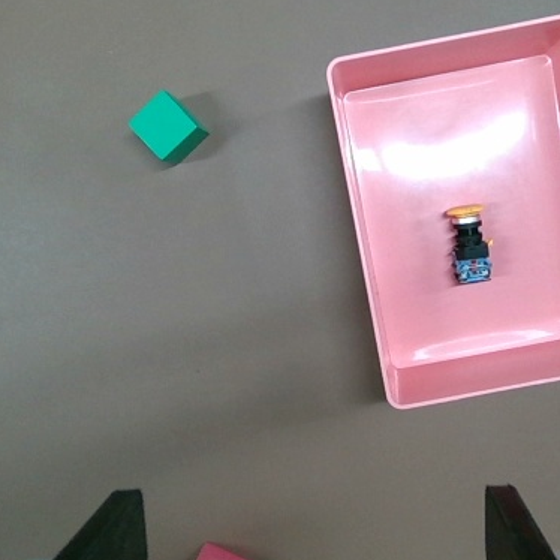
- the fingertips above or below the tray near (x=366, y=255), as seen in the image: below
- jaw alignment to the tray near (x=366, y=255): right: 2.5 cm, up: 4.4 cm
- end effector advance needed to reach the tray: 38.3 cm
